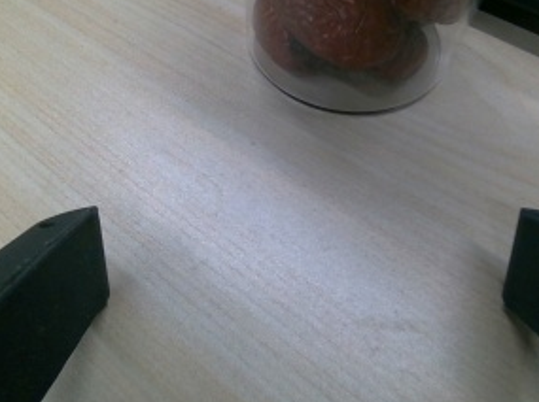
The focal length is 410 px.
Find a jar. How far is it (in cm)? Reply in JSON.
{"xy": [356, 29], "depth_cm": 9.8}
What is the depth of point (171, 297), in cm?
9.7
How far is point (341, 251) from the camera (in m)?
0.101
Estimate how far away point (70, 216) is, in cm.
7.9
